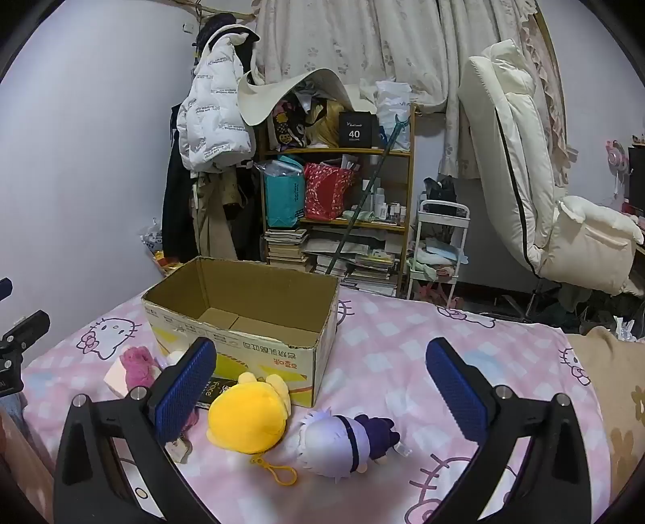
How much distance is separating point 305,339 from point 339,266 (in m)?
0.849

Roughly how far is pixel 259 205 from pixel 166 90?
92.8 centimetres

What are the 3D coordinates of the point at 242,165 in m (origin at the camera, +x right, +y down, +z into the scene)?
(-0.353, -0.460, 1.018)

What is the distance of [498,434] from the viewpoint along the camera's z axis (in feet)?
0.143

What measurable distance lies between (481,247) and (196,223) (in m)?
1.486

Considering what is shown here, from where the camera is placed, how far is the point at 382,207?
109.3 cm

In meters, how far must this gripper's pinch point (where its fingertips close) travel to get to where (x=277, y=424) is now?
0.159

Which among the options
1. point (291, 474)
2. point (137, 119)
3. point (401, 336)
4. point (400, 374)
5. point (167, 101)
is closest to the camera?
point (291, 474)

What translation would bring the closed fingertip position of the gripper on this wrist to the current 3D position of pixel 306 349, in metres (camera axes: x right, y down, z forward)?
(-0.015, 0.039, 0.094)

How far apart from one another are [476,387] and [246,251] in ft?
4.291

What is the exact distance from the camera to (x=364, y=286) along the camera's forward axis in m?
1.176

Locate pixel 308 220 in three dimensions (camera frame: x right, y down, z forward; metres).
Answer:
(-0.056, -0.217, 1.126)

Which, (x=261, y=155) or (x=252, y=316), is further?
(x=261, y=155)

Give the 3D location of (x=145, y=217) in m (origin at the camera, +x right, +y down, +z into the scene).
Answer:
(-0.926, -0.265, 1.053)

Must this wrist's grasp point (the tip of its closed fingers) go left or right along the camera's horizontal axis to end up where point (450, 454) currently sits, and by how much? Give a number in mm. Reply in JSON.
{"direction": "right", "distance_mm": 145}

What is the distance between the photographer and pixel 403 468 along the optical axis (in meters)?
0.189

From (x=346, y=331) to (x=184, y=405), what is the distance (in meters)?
0.355

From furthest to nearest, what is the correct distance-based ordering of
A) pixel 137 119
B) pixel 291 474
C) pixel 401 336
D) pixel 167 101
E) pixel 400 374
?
1. pixel 167 101
2. pixel 137 119
3. pixel 401 336
4. pixel 400 374
5. pixel 291 474

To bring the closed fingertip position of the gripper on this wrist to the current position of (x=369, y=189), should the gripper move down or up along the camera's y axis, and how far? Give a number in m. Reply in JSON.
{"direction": "up", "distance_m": 0.348}

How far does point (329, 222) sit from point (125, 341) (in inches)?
36.58

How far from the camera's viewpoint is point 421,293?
110.2 cm

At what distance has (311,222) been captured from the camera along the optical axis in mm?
1134

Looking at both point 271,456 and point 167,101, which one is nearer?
point 271,456

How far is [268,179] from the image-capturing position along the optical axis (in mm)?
1029

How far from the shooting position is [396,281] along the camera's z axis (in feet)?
3.741

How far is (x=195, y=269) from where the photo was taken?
0.381 meters

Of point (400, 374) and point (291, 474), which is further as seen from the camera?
point (400, 374)
